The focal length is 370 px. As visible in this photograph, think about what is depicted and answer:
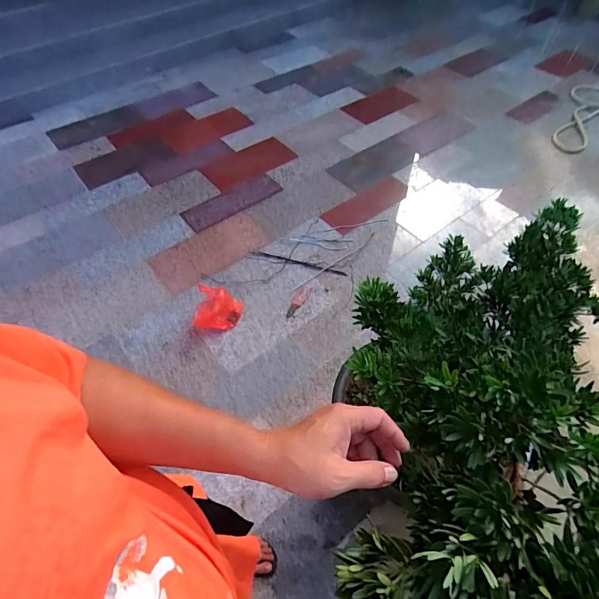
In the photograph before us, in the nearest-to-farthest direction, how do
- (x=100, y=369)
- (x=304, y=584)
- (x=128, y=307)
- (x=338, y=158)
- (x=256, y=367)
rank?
1. (x=100, y=369)
2. (x=304, y=584)
3. (x=256, y=367)
4. (x=128, y=307)
5. (x=338, y=158)

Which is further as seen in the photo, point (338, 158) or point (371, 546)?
point (338, 158)

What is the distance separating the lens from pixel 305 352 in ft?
5.123

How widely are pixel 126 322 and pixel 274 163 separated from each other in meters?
1.295

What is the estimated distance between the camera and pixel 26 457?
0.200m

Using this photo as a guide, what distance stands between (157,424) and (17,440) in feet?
0.582

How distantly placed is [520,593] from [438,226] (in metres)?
1.969

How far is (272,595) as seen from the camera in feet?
3.639

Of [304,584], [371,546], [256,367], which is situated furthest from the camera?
[256,367]

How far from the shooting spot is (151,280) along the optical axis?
1762mm

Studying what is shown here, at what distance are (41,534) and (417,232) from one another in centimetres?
205.5

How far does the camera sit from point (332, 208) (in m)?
2.070

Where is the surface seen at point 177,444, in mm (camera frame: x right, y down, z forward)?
(-120, 143, 369)

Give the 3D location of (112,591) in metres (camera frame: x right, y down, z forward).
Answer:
(-0.111, 0.173, 0.222)

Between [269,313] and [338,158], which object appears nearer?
[269,313]

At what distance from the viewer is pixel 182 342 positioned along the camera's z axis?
158.9 cm

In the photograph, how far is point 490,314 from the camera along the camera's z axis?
81.4 cm

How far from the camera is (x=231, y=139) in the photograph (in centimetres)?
237.0

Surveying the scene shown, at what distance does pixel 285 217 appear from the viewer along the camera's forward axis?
2.092 m

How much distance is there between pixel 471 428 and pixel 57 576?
32.0 centimetres

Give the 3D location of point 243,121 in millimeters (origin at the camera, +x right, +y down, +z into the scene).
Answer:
(-386, -1224, 2579)

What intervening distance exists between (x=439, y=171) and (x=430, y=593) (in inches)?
100.65
